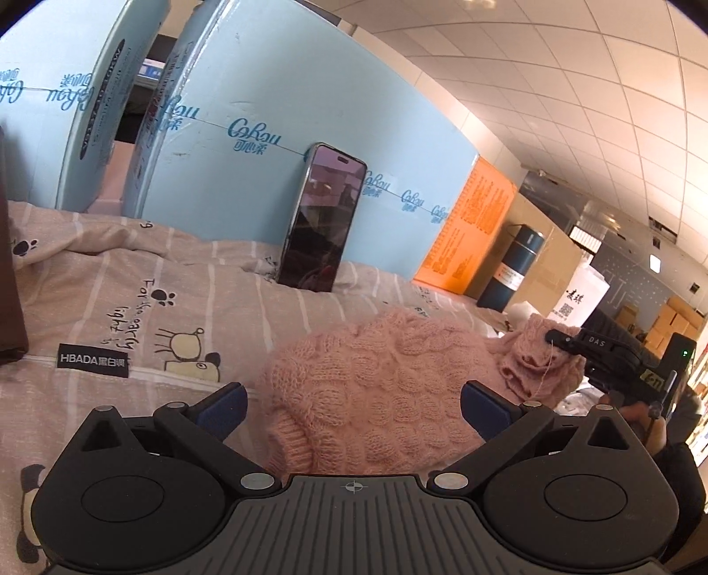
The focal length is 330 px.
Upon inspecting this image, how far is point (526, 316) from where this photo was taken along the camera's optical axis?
1.811 ft

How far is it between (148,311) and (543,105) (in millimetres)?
4151

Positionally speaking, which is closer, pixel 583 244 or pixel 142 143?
pixel 142 143

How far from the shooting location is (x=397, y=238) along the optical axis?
484mm

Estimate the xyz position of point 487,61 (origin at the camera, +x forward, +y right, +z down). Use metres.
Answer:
(2.588, 1.396, -2.575)

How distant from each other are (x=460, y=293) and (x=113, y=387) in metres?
0.709

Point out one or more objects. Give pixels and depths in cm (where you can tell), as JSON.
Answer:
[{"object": "printed bedsheet", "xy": [133, 310], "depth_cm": 19.1}, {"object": "pink knitted sweater", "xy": [376, 389]}, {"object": "phone", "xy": [321, 217], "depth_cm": 33.4}]

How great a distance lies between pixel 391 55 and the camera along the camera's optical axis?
3.411 metres

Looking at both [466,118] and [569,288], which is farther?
[466,118]

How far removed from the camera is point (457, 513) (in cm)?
5.0

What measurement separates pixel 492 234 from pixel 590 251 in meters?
6.509

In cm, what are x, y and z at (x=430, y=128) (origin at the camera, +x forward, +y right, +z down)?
(39.6, 10.2, -23.9)

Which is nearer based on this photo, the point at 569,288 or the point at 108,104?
the point at 108,104

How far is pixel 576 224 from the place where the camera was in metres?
5.329

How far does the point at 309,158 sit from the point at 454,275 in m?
0.480

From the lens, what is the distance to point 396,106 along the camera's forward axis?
1.113ft

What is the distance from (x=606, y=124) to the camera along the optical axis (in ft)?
7.422

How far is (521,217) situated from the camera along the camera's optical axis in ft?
2.271
